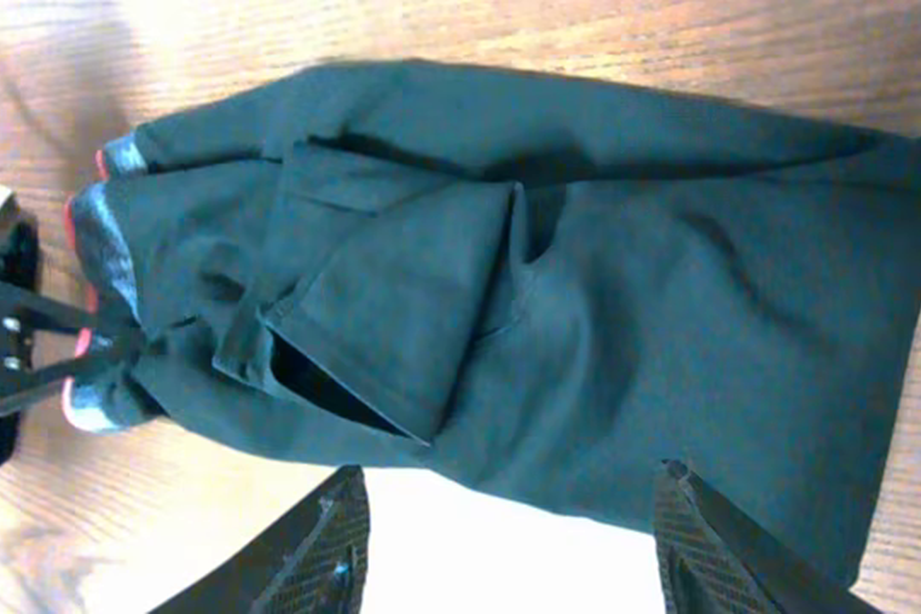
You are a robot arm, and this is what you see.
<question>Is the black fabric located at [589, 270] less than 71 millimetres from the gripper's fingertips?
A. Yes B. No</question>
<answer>B</answer>
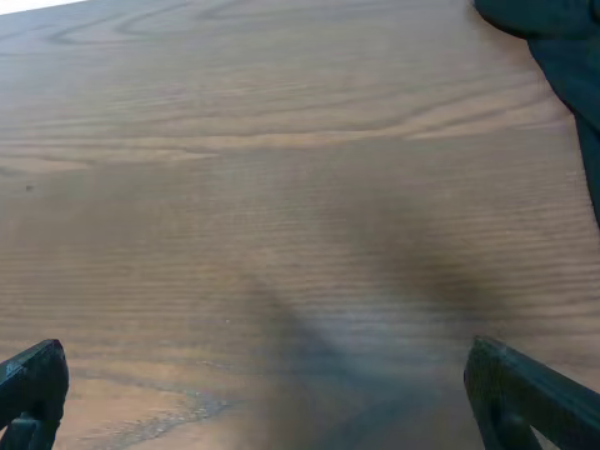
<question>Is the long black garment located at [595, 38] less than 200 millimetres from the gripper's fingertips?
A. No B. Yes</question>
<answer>A</answer>
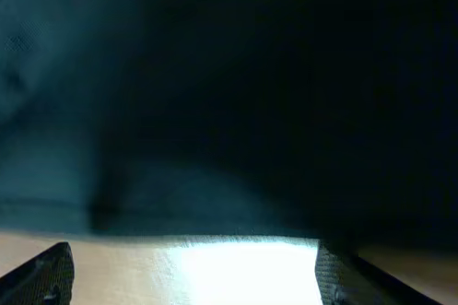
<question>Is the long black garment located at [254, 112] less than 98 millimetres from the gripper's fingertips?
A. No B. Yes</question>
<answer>B</answer>
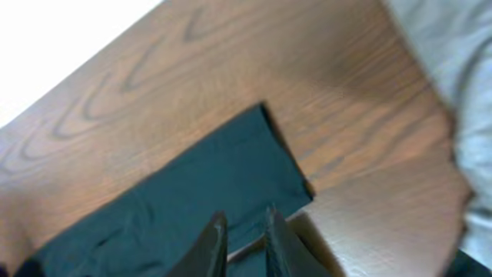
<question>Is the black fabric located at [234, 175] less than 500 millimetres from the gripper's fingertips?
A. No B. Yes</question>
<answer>B</answer>
